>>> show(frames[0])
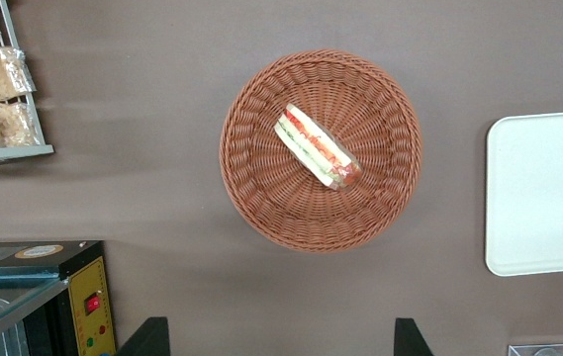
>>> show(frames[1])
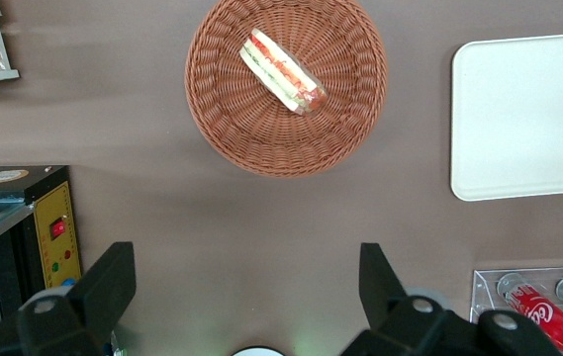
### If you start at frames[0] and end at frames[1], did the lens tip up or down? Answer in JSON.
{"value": "down"}

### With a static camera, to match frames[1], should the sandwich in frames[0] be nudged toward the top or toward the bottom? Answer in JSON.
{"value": "toward the top"}

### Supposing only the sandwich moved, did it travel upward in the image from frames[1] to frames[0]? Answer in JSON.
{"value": "no"}

